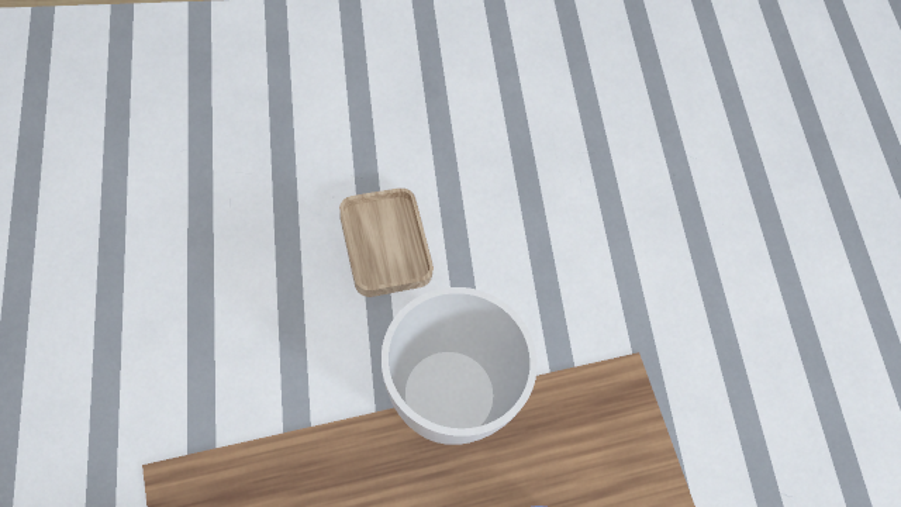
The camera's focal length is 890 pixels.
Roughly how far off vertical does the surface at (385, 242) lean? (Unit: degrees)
Around 90 degrees
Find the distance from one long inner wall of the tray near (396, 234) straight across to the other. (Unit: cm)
Around 4.6 cm
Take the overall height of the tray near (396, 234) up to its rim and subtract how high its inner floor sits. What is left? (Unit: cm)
Around 0.8 cm
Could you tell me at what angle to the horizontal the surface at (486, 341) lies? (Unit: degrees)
Around 77 degrees
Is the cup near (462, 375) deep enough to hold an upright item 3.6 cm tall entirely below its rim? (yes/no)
Yes
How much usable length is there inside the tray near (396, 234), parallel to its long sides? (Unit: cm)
Around 6.4 cm
